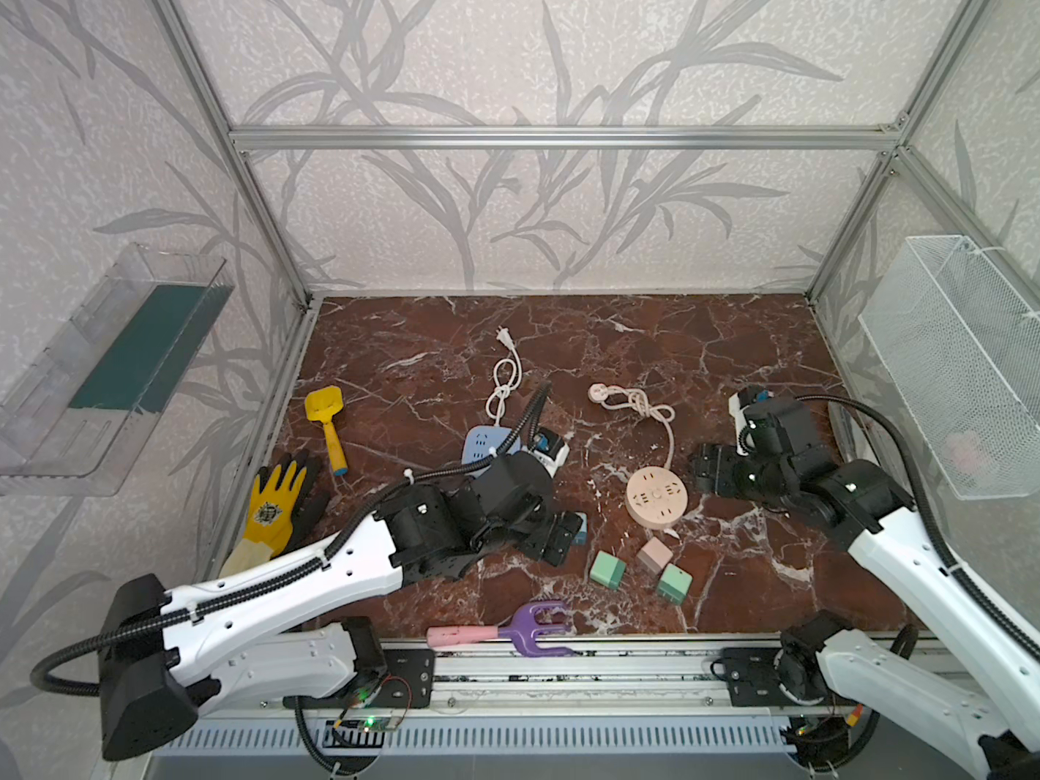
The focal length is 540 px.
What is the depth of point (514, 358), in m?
1.116
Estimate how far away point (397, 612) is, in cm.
81.3
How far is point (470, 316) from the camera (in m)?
1.206
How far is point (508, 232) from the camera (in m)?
1.159
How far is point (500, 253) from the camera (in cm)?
120.2
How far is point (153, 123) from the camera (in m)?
0.809
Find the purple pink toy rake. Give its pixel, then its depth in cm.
(524, 629), 78.2 cm
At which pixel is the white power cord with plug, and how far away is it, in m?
(507, 372), 1.095 m
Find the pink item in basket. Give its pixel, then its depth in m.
(961, 447), 0.761 m
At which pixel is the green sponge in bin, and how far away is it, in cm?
(149, 356), 65.4 cm
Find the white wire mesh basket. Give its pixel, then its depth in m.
(975, 418), 0.800 m
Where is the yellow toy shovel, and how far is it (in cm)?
(322, 405), 102.8 cm
